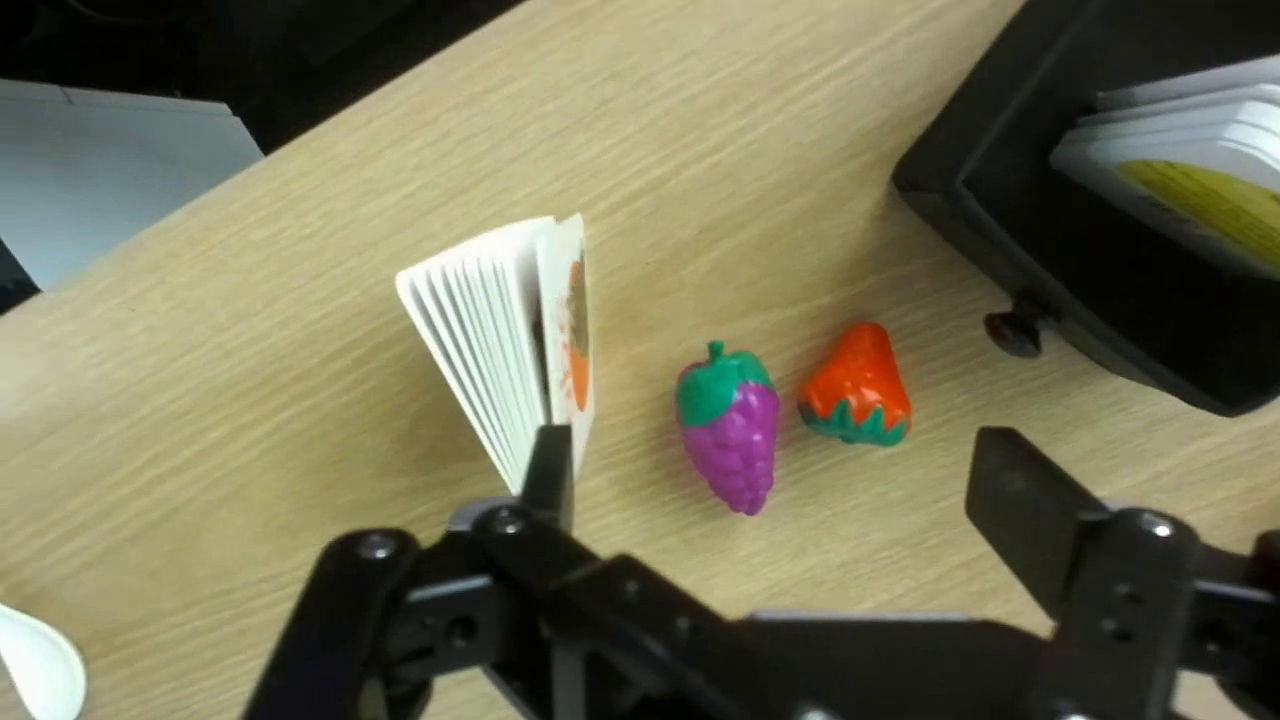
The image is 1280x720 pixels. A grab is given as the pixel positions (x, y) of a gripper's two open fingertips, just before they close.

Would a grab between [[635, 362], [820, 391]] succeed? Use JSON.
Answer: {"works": false, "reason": "blocked"}

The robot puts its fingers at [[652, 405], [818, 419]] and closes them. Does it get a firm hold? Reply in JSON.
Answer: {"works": false, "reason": "blocked"}

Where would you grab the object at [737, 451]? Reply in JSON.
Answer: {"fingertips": [[652, 422], [795, 426]]}

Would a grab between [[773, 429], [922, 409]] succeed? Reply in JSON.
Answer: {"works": false, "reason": "blocked"}

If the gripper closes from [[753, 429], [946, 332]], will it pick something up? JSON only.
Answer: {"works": false, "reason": "blocked"}

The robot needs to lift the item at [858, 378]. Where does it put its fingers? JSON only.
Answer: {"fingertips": [[835, 477], [861, 278]]}

